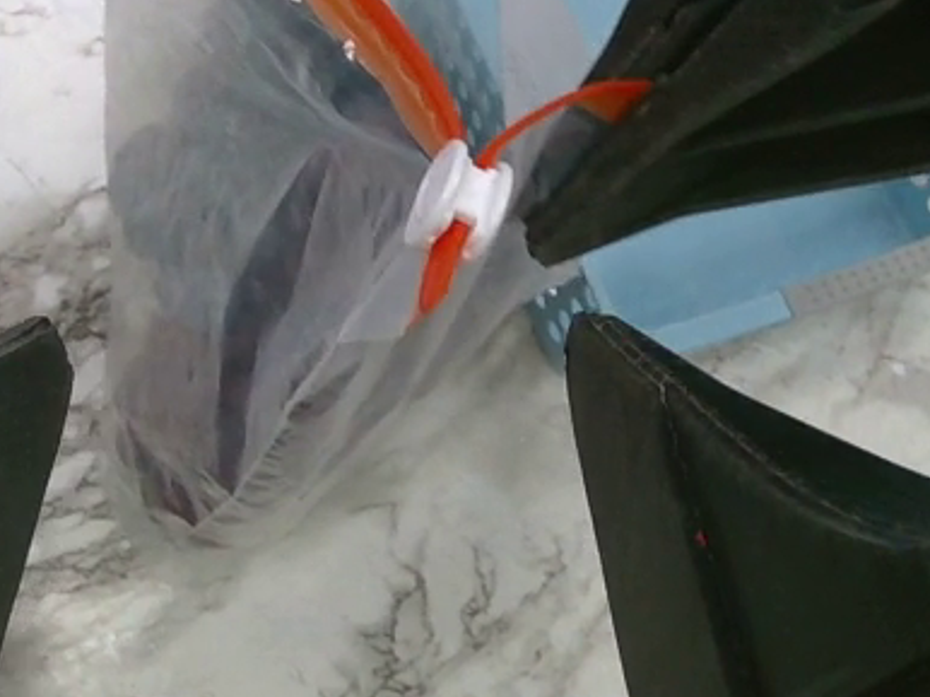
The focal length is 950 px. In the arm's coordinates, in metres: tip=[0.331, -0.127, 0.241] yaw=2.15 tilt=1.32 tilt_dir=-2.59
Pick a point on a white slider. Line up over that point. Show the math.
White slider: pixel (451, 203)
Spot straight below the gripper: (272, 525)
Offset right in the picture ≈ 0.021 m
Offset up in the picture ≈ 0.020 m
Picture right, in the arm's axes = (cos(yaw), sin(yaw)) = (cos(2.15), sin(2.15)) = (-0.547, 0.837)
Picture up, in the arm's axes = (-sin(yaw), cos(yaw)) = (-0.837, -0.547)
Move = offset right × picture right + offset up × picture up = 0.021 × (-0.547, 0.837) + 0.020 × (-0.837, -0.547) = (-0.028, 0.007) m
New position = tip + move = (0.331, -0.127) + (-0.028, 0.007) = (0.303, -0.120) m
Distance to move = √((-0.028)² + 0.007²) = 0.029 m
Lined up before the move (within 0.02 m)? 0.029 ≥ 0.02, so no
